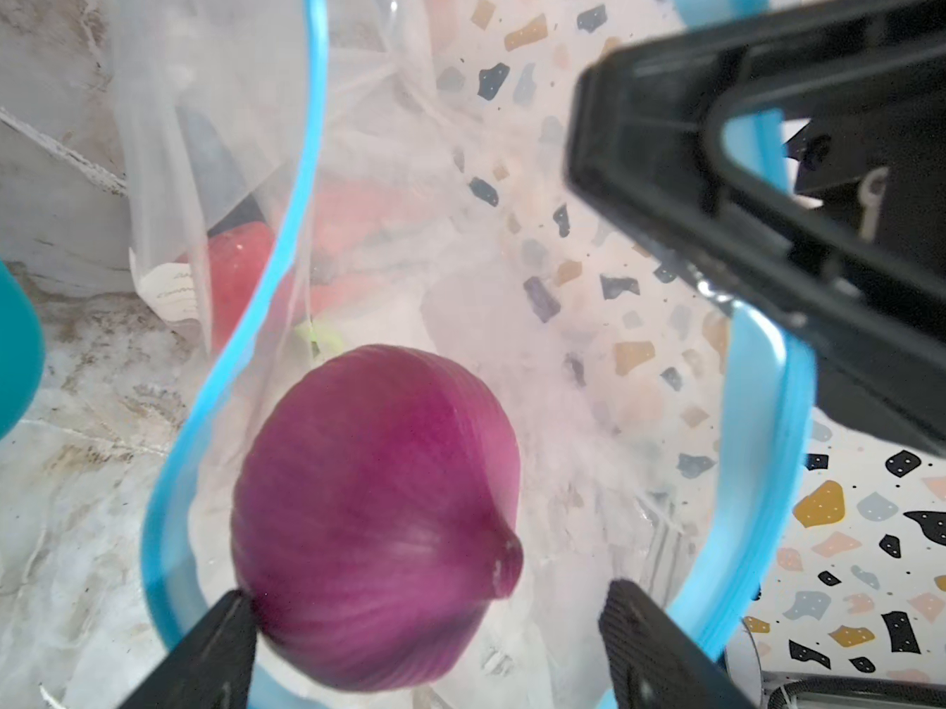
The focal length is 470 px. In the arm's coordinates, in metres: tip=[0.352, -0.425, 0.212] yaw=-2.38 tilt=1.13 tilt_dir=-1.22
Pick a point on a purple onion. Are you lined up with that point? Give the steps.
Purple onion: pixel (373, 538)
Going straight down, the gripper lands at: (424, 620)
Gap right in the picture ≈ -0.017 m
Gap up in the picture ≈ 0.012 m
Picture right, in the arm's axes = (cos(yaw), sin(yaw)) = (cos(-2.38), sin(-2.38)) = (-0.724, -0.690)
Picture up, in the arm's axes = (-sin(yaw), cos(yaw)) = (0.690, -0.724)
Move = gap right × picture right + gap up × picture up = -0.017 × (-0.724, -0.690) + 0.012 × (0.690, -0.724) = (0.021, 0.003) m
Target = tip + move = (0.352, -0.425) + (0.021, 0.003) = (0.373, -0.422) m
Distance to move = √(0.021² + 0.003²) = 0.021 m
Lined up (within 0.02 m)? 0.021 ≥ 0.02, so no
